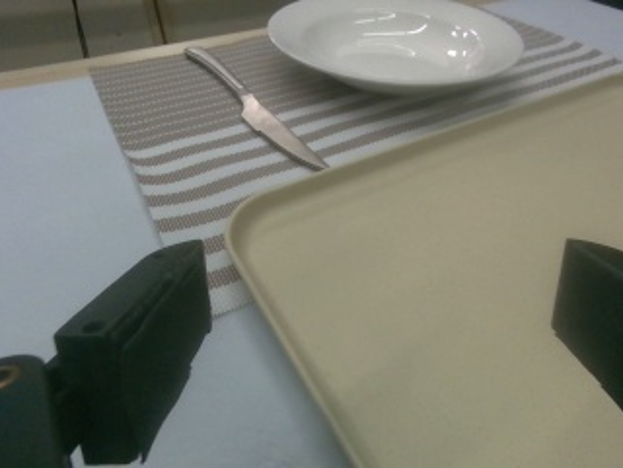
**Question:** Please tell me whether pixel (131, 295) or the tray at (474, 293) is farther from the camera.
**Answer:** the tray at (474, 293)

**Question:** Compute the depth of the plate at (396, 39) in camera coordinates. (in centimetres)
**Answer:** 39.9 cm

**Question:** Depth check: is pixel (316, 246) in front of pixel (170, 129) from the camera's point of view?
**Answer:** yes

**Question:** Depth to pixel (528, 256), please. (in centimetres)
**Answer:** 20.9 cm

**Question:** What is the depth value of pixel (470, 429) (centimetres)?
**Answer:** 15.1 cm

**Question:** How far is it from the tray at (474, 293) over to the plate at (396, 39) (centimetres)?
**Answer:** 29.6 cm

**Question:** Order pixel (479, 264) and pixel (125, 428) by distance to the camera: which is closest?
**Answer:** pixel (125, 428)

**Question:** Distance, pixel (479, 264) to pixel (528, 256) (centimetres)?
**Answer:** 2.8 cm

